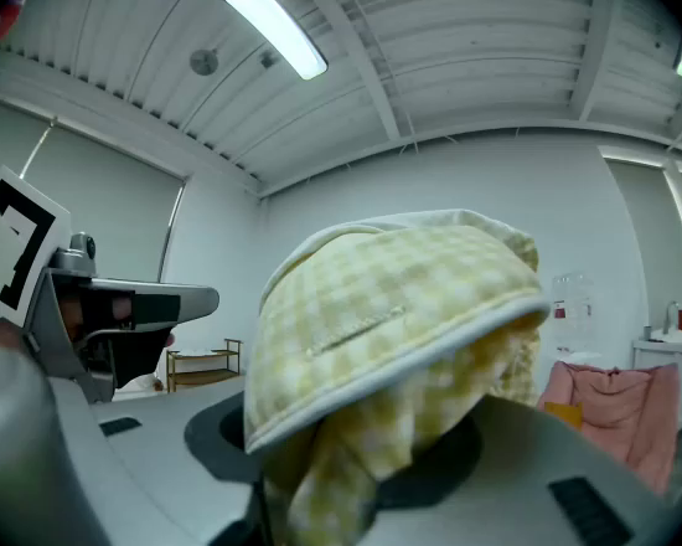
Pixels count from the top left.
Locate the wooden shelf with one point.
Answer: (199, 364)
